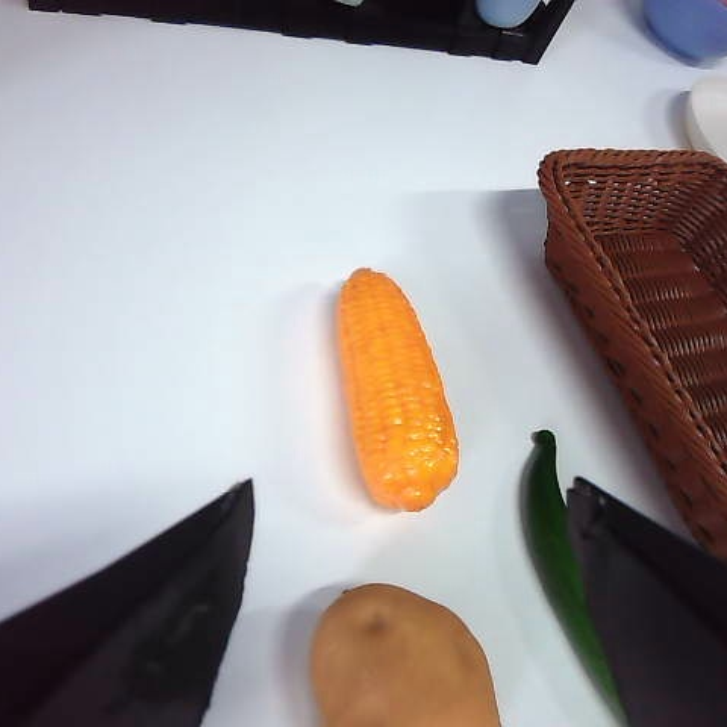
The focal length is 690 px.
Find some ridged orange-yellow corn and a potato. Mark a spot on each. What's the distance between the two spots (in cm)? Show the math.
Ridged orange-yellow corn: pixel (406, 446), depth ≈ 30.4 cm
Potato: pixel (396, 662), depth ≈ 25.0 cm
Offset in the image plane ≈ 7.2 cm
Depth offset = 30.4 − 25.0 = 5.4 cm
Distance = √(offset in the image plane² + depth offset²) = √(7.2² + 5.4²) = 9.0 cm
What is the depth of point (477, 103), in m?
0.550
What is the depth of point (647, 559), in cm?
9.7
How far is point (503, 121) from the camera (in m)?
0.551
